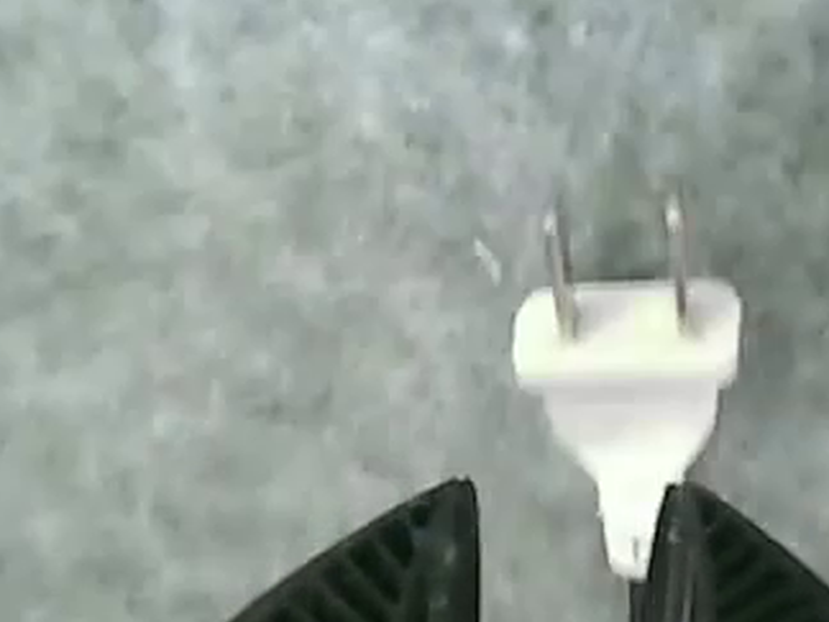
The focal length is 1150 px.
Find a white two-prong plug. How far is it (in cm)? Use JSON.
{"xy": [630, 362], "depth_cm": 12.9}
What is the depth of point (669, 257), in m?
0.130
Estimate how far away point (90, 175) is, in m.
0.129
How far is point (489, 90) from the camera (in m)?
0.122
